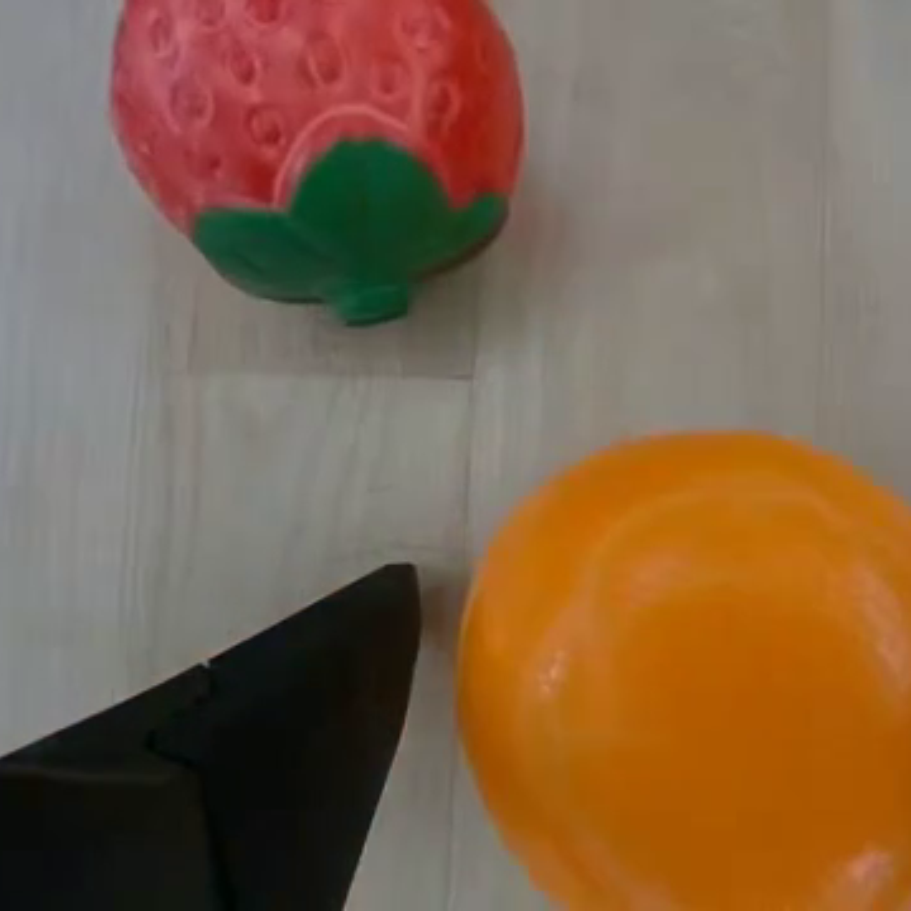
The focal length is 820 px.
- Relative to the strawberry at (320, 115), which way is the orange toy fruit at (730, 679) in the photo: right or left?
(A) right (B) left
- A
- Up or down in the image: which way must the orange toy fruit at (730, 679) move to reach the strawberry at (320, 115)?
(A) up (B) down
- A
